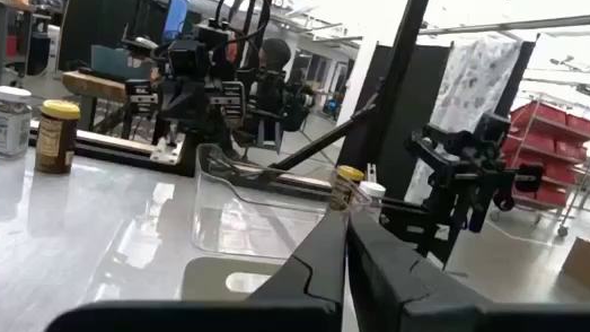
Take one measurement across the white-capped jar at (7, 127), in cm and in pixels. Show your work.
Actual span ≈ 11.1 cm
Edge pixels: (4, 157), (12, 87)
Span in the image = √((12 − 4)² + (157 − 87)²) = 70 px
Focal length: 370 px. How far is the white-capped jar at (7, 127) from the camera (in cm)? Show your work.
Depth = focal length × actual span ÷ span in the image = 370 × 11.1 ÷ 70 = 58.7 cm
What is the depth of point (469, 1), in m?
4.094
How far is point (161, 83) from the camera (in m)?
0.555
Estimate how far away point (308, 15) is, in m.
4.674
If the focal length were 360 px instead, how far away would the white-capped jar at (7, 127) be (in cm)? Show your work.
Depth = focal length × actual span ÷ span in the image = 360 × 11.1 ÷ 70 = 57.1 cm
